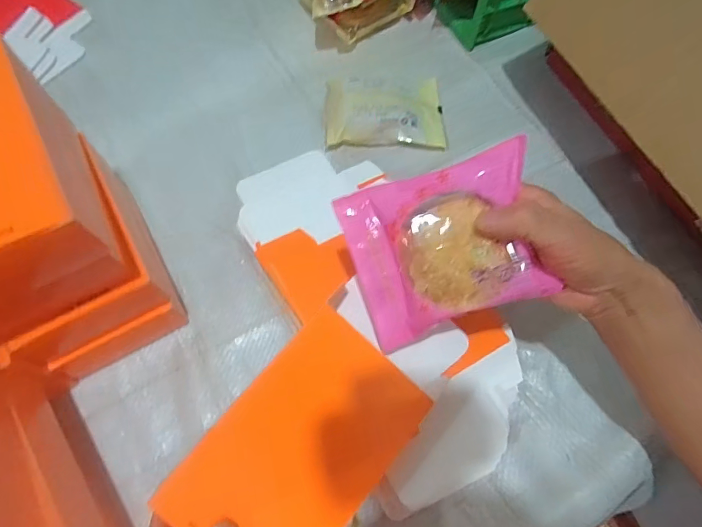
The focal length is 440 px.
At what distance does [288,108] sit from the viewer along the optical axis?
0.49 metres

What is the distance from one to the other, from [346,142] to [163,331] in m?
0.26

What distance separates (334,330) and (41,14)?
56.6 centimetres

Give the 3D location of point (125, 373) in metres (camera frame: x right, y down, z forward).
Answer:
(-0.192, 0.094, 0.371)

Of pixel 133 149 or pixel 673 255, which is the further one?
pixel 133 149

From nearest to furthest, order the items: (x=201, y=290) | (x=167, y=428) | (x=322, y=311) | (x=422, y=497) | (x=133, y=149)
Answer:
(x=322, y=311), (x=422, y=497), (x=167, y=428), (x=201, y=290), (x=133, y=149)

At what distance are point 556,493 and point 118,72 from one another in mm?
614

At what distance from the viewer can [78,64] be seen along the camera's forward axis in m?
0.51

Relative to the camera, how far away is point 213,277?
407mm

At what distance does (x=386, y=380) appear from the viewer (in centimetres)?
27.5

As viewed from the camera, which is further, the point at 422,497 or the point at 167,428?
the point at 167,428

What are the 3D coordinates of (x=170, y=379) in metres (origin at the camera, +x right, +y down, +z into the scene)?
(-0.153, 0.098, 0.370)

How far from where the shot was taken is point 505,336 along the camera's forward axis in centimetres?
35.9

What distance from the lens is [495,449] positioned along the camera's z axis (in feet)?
1.09

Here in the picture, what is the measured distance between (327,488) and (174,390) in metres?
0.17

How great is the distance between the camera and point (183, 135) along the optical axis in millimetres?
478

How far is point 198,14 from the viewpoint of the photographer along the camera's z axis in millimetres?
558

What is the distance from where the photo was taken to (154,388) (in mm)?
367

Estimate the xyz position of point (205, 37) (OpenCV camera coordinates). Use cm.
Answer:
(-18.2, -28.2, 54.5)

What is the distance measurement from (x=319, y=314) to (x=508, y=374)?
17.5 cm

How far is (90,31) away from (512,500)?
671 mm

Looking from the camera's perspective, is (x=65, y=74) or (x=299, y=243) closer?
(x=299, y=243)

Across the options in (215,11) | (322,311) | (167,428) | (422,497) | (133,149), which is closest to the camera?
(322,311)
